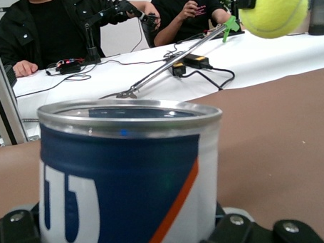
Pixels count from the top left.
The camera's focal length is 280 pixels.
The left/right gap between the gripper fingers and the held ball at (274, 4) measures 6.5 in right.
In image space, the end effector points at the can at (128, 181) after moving up.
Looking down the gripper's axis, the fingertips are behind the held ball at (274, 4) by 7.8 in.
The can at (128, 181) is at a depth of 3.3 in.
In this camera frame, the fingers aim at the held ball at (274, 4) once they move up.
